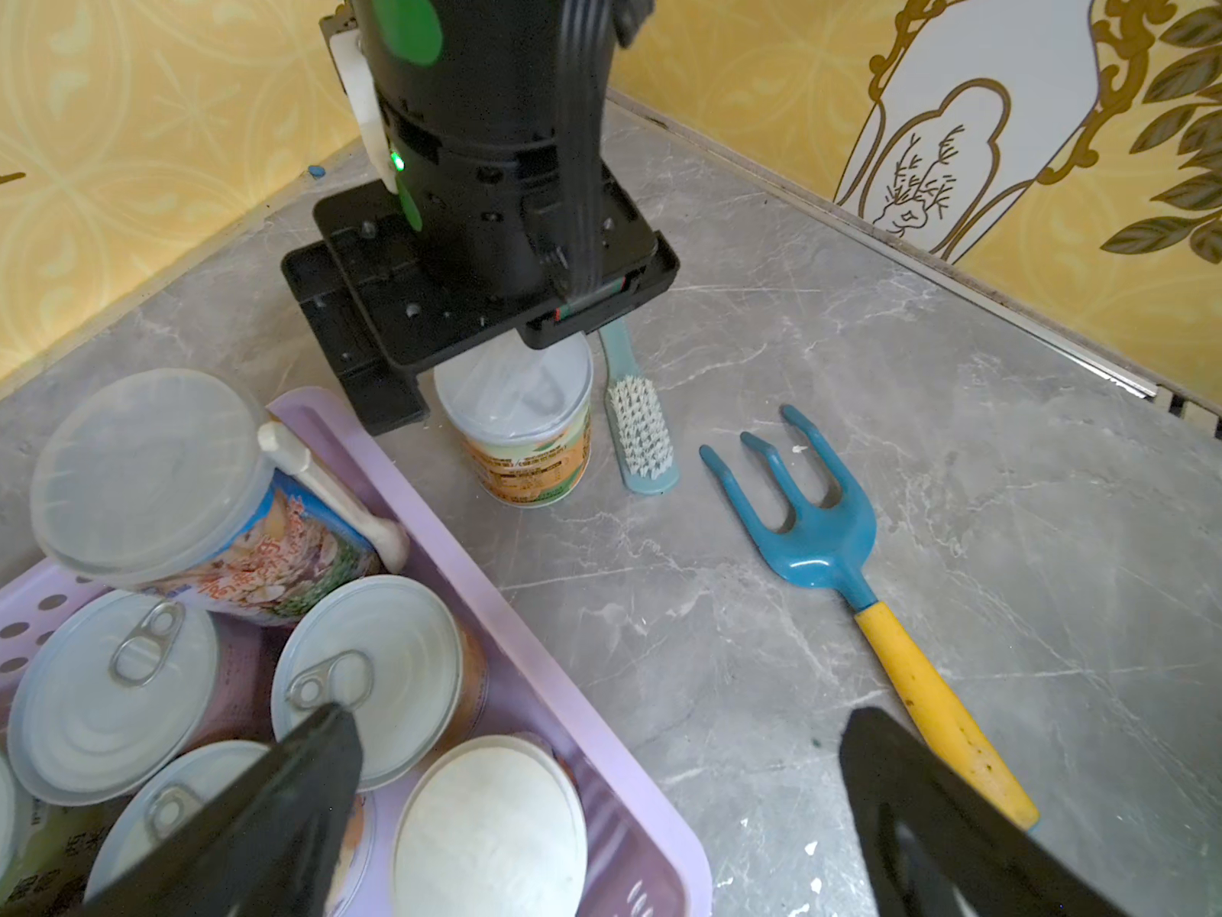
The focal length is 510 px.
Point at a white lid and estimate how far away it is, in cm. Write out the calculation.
Pixel: (96, 730)
Edges: (24, 675), (195, 727)
Size in pixels = sqrt((195 - 24)^2 + (727 - 675)^2) = 179 px
Actual size ≈ 7.3 cm
Distance = focal length * actual size / size in pixels = 510 * 7.3 / 179 = 20.8 cm
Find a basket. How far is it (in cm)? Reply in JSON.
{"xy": [667, 870], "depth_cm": 17.8}
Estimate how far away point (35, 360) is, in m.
0.352
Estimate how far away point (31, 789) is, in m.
0.188
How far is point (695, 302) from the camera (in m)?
0.373
